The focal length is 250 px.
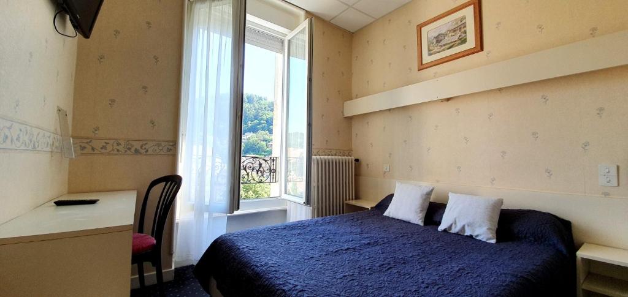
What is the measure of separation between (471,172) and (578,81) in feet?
3.22

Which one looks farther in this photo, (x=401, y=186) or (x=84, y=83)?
(x=401, y=186)

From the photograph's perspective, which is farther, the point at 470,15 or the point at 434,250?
the point at 470,15

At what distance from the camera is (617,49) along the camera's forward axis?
1556mm

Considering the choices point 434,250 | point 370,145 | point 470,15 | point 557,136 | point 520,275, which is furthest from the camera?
point 370,145

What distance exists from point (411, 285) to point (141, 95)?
94.5 inches

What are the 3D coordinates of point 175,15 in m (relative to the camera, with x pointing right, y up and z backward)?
(-1.28, 1.23, -2.28)

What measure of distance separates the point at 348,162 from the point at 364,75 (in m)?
1.22

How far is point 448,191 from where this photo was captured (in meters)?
2.44

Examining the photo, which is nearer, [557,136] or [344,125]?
[557,136]

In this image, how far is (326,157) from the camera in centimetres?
307

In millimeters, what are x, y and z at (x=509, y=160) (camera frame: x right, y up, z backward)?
(1637, -103, -2080)

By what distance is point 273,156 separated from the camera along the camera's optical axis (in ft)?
10.5

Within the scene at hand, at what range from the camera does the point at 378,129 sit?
3.17 meters

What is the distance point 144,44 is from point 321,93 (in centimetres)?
194

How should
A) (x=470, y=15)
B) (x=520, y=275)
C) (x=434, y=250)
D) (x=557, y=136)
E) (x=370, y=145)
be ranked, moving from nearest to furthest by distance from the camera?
(x=520, y=275), (x=434, y=250), (x=557, y=136), (x=470, y=15), (x=370, y=145)

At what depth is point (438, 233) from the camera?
6.31 ft

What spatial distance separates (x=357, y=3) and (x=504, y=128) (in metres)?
2.08

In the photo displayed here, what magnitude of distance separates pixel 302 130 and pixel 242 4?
1.27 m

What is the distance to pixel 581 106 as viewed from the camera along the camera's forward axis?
1.77 m

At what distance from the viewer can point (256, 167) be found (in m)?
3.07

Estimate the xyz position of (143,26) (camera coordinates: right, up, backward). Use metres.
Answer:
(-1.47, 1.06, -2.14)

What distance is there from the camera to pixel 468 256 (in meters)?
1.46
